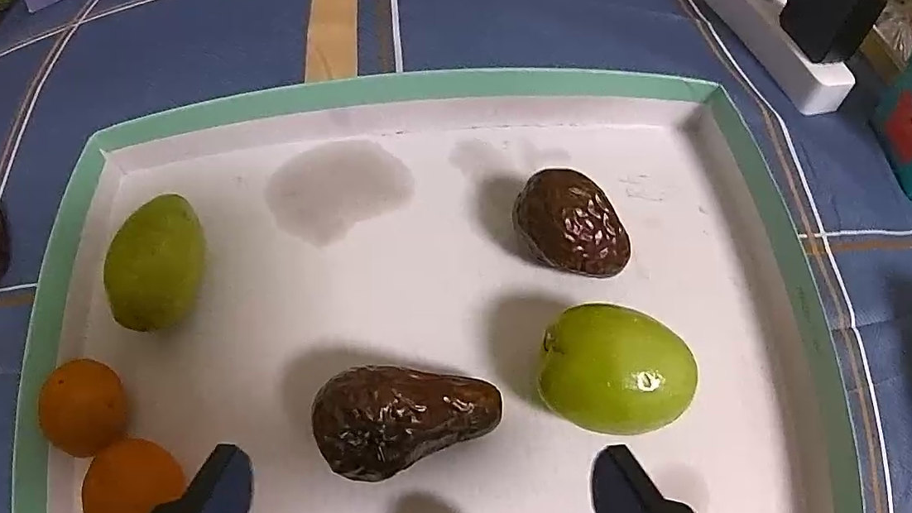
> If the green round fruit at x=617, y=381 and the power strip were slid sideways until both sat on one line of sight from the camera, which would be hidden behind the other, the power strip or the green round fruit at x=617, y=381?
The power strip
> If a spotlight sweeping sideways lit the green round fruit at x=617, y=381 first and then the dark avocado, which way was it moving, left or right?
Left
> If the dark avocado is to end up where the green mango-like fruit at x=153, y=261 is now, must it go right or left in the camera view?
Left
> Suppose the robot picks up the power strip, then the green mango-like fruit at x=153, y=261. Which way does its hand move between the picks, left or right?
Left
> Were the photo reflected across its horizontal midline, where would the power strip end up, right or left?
Right
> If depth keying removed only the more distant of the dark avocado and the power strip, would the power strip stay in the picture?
No
